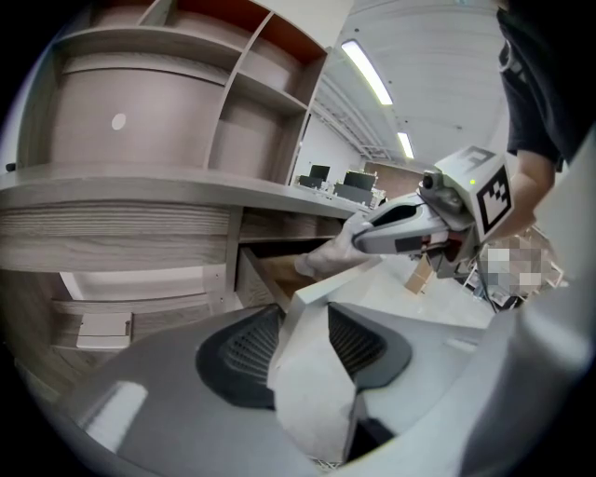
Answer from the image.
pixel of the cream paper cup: not in this picture
